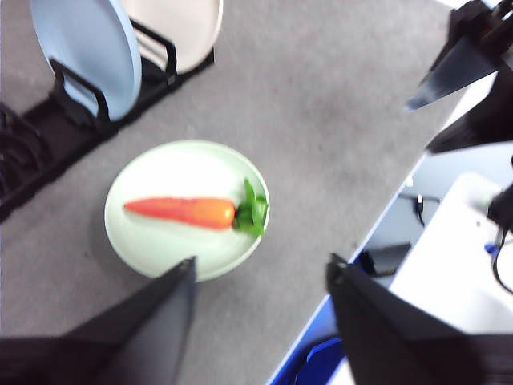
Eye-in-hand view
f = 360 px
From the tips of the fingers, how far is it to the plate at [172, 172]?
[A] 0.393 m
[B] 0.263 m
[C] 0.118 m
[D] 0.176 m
[A]
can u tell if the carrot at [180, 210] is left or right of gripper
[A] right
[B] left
[B]
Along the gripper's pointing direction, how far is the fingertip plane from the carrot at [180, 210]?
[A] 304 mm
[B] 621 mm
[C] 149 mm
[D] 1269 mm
[A]
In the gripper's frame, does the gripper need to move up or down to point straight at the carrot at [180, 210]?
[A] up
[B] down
[B]
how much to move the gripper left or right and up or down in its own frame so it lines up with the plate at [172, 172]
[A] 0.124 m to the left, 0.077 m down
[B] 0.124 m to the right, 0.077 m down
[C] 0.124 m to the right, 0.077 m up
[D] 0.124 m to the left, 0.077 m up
[A]
